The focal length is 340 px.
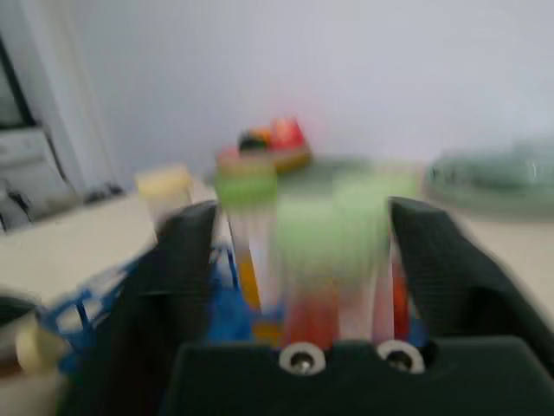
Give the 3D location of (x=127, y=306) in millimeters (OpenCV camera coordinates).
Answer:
(-29, 20, 68)

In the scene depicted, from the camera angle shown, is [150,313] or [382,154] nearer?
[150,313]

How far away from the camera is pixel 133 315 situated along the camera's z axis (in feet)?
0.215

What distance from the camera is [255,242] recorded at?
7.12 inches

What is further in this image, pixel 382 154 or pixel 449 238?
pixel 382 154

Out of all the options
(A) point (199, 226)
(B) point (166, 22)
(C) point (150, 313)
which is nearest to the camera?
(C) point (150, 313)

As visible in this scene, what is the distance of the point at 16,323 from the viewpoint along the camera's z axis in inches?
6.40

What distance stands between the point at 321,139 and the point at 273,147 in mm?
94

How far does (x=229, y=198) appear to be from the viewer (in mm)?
165

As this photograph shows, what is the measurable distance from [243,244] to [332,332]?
66 millimetres

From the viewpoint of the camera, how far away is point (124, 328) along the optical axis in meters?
0.063

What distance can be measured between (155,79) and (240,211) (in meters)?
0.901

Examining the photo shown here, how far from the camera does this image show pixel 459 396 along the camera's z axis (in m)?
0.045

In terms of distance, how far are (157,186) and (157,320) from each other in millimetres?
150

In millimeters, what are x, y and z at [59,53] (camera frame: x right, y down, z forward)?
(-772, -554, 1223)

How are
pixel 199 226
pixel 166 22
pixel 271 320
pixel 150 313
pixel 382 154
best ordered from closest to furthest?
pixel 150 313 < pixel 199 226 < pixel 271 320 < pixel 382 154 < pixel 166 22

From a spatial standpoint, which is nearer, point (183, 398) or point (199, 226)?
point (183, 398)

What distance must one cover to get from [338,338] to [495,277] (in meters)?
0.076

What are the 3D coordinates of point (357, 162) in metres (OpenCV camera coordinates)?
(0.152, -0.080, 0.618)

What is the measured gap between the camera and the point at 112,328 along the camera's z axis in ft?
0.209

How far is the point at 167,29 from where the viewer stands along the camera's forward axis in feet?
2.771

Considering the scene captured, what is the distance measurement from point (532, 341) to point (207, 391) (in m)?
0.057

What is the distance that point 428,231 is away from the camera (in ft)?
0.261
